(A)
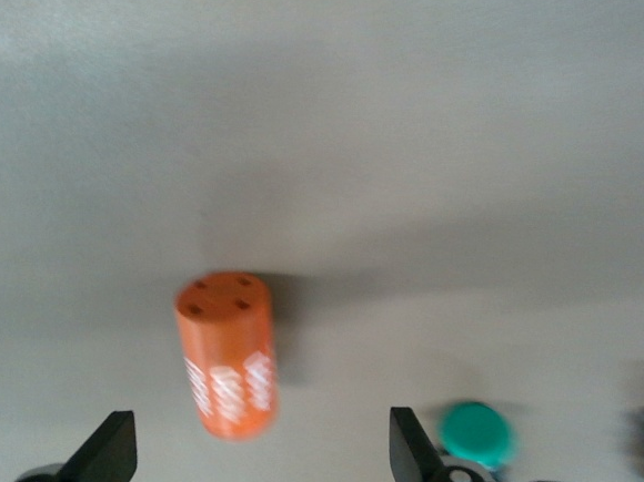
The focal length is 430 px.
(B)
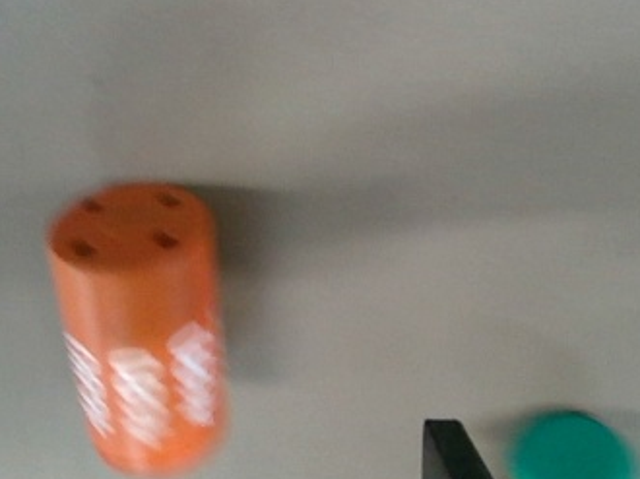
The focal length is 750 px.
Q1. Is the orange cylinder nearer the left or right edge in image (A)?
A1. Left

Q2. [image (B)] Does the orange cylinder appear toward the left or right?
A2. Left

